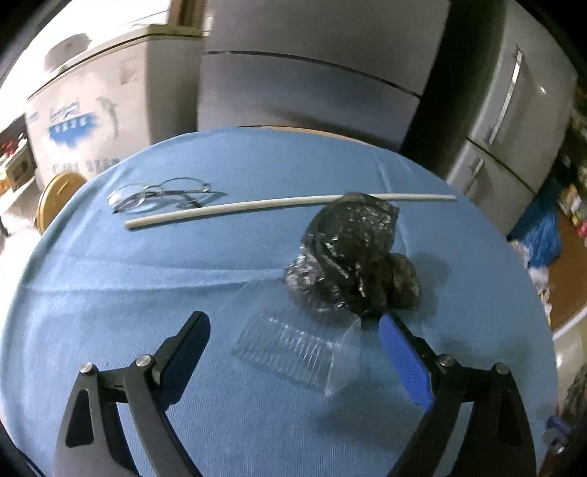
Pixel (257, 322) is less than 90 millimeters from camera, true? no
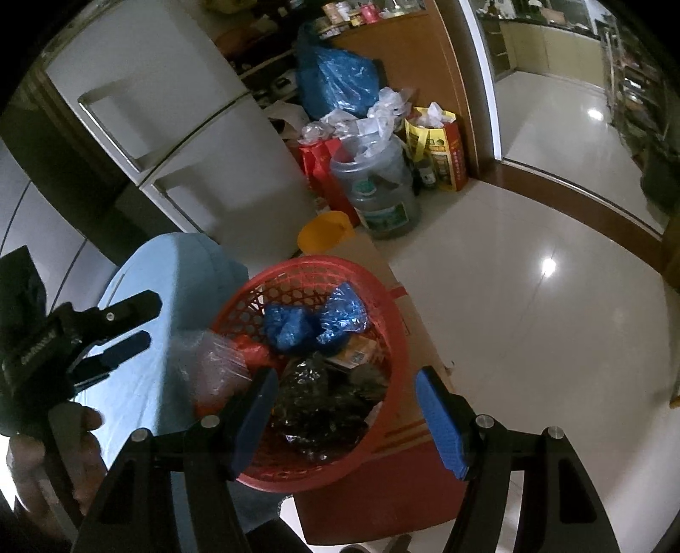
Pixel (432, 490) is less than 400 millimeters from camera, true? yes
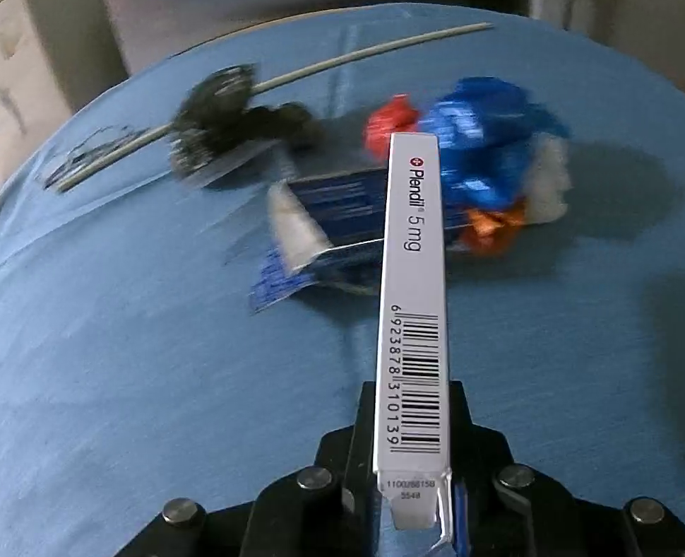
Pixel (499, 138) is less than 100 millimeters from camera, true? no
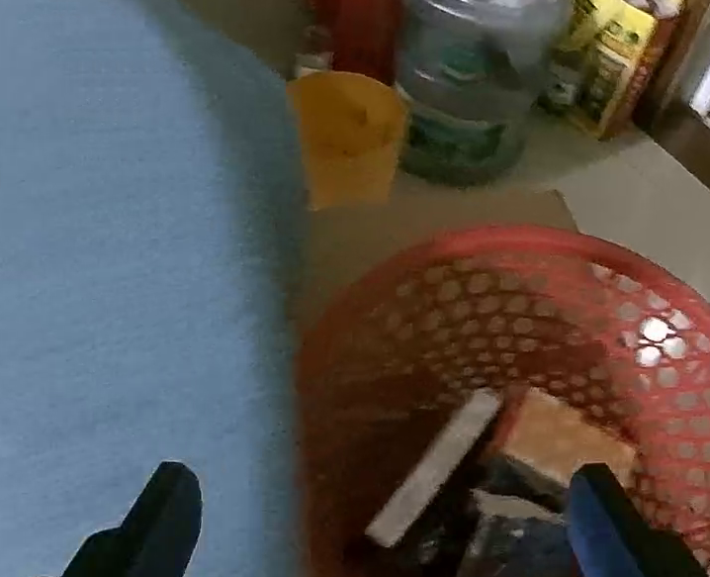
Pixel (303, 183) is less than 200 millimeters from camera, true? no
